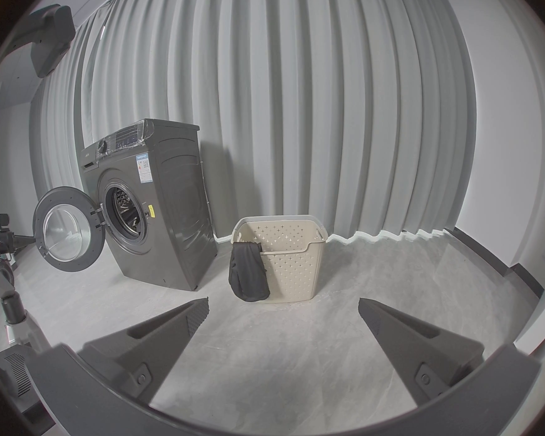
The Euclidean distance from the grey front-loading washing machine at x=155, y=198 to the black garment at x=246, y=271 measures 18.3 inches.
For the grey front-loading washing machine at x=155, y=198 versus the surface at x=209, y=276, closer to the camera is the grey front-loading washing machine at x=155, y=198.
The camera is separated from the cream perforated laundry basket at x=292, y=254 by 23.6 inches.
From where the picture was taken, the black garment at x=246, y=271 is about 22.5 inches away.
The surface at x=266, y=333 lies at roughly 23.1 inches from the camera.
